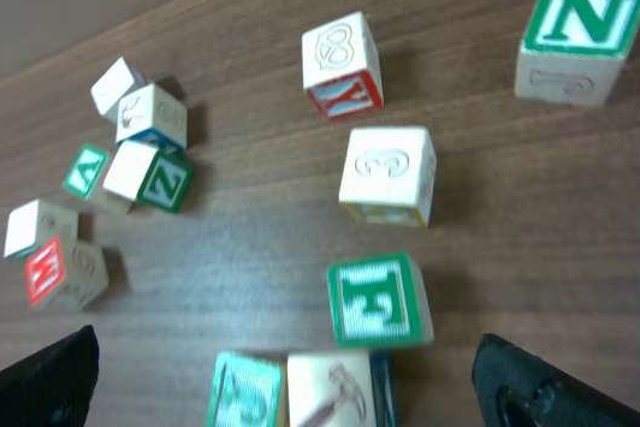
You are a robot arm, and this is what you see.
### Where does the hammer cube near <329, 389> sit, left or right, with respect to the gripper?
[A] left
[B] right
[B] right

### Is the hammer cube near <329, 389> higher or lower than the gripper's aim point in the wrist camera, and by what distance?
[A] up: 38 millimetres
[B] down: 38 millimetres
[B] down: 38 millimetres

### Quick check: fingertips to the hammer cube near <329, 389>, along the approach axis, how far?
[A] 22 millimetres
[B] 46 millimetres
[A] 22 millimetres

